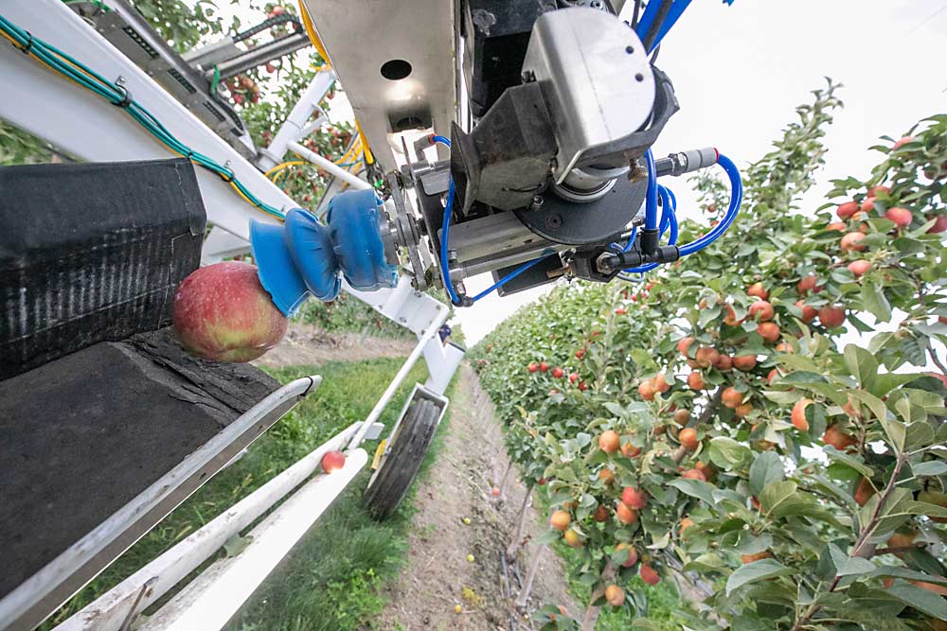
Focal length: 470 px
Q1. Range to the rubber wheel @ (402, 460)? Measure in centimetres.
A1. roughly 150.0 centimetres

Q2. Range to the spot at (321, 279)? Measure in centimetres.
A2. roughly 57.2 centimetres

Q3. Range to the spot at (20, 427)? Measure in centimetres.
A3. roughly 45.6 centimetres

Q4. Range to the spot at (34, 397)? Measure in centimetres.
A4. roughly 46.8 centimetres

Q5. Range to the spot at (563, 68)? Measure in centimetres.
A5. roughly 44.7 centimetres

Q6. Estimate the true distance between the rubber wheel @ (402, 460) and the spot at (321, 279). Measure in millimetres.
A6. roughly 1059 millimetres

